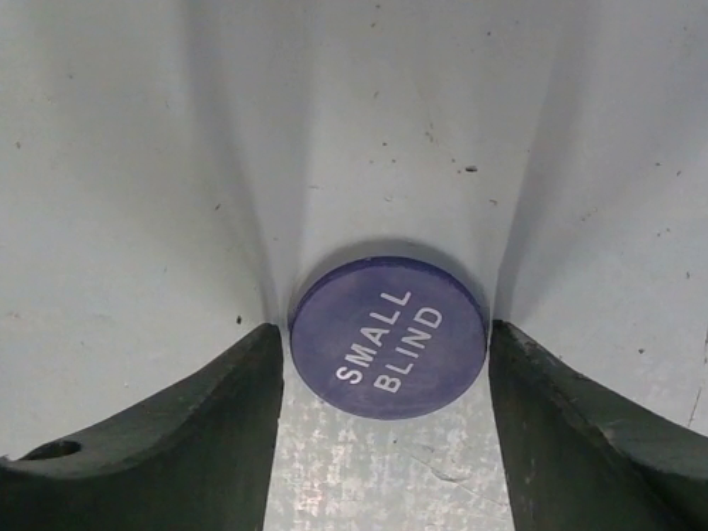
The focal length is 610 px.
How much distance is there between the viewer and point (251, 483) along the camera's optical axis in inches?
4.49

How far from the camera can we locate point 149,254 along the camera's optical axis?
142mm

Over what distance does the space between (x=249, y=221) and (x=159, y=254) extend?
0.92 inches

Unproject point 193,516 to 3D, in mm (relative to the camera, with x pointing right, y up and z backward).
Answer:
(-21, -33, -81)

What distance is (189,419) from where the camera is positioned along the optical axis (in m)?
0.09

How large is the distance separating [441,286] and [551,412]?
0.05 metres

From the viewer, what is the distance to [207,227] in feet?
0.45

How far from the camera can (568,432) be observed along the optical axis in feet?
0.27

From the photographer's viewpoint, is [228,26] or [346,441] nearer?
[228,26]

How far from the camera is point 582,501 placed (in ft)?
0.25

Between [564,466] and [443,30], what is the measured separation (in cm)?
7.9

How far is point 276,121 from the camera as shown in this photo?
0.12 meters

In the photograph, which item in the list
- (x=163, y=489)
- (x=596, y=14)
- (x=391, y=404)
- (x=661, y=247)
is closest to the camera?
(x=163, y=489)

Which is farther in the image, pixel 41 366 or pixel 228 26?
pixel 41 366

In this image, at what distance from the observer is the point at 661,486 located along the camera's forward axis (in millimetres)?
55

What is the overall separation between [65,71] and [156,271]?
1.83 inches

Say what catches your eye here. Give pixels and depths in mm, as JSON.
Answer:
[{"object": "small-blind disc", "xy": [388, 337], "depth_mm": 146}]

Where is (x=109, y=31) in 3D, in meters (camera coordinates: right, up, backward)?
(-0.046, 0.044, -0.117)
